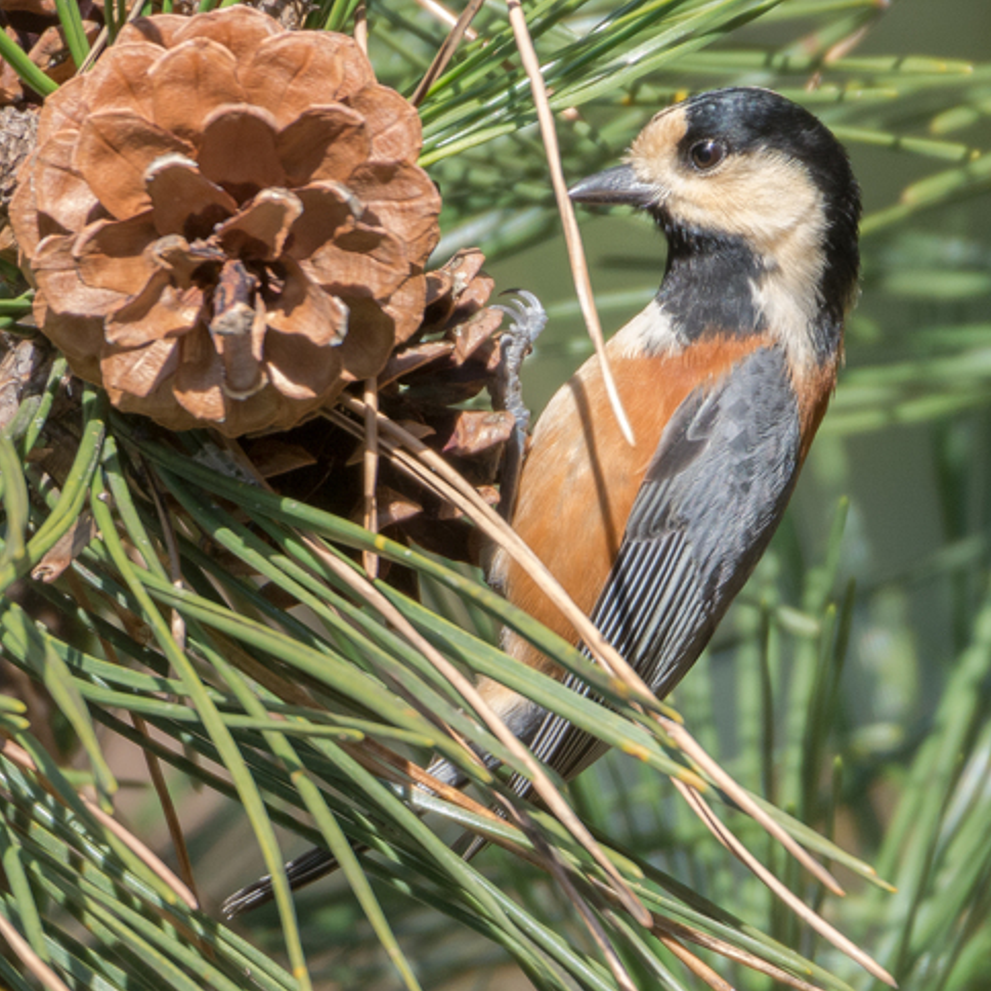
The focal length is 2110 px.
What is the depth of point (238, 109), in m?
0.263
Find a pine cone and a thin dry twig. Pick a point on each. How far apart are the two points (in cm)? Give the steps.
Pine cone: at (226, 222), depth ≈ 26.8 cm
Thin dry twig: at (547, 119), depth ≈ 27.1 cm
Offset in the image plane ≈ 4.3 cm
Depth offset = 27.1 - 26.8 = 0.3 cm
Total distance = sqrt(offset in the image plane^2 + depth offset^2) = sqrt(4.3^2 + 0.3^2) = 4.3 cm
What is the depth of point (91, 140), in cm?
26.3
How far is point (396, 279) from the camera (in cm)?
27.0
